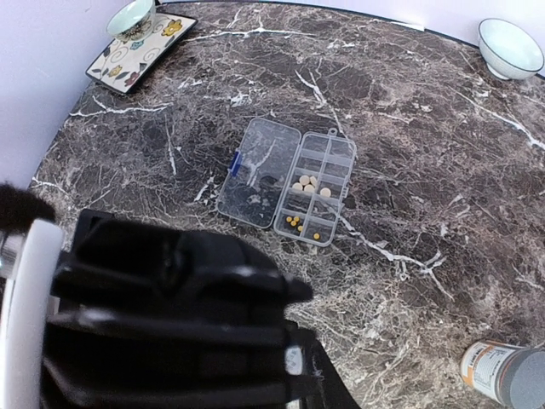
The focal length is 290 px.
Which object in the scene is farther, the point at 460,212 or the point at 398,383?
the point at 460,212

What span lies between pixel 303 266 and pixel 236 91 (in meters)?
0.270

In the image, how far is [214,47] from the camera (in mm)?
463

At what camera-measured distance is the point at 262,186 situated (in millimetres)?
351

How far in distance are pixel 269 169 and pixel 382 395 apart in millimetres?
292

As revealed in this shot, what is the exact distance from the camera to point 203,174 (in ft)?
1.242

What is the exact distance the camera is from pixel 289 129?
0.367 meters

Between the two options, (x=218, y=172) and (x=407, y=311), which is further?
(x=218, y=172)

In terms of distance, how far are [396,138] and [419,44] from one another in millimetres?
192

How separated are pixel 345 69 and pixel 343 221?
0.225 meters

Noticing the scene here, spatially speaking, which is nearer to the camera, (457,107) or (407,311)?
(407,311)

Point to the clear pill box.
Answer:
(287, 183)

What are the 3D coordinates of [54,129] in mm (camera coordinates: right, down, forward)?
(-485, -176, 541)

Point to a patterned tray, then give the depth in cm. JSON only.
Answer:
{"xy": [140, 51], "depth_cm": 50.6}

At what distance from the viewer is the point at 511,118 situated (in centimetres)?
29.6

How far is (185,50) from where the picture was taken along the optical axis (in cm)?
48.1

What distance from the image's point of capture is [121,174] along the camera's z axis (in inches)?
16.44

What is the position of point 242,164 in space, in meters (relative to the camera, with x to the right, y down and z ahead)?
(-0.028, -0.052, 0.367)

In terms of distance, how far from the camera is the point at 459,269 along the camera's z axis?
0.265 meters
